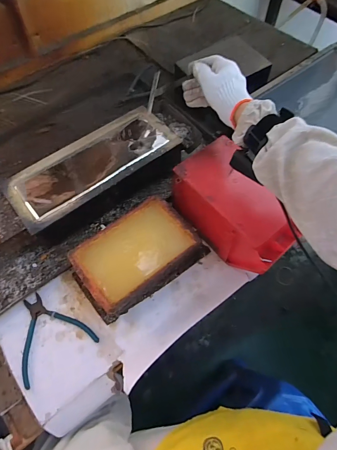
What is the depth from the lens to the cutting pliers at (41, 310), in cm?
50.0
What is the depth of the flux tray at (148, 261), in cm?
53.7
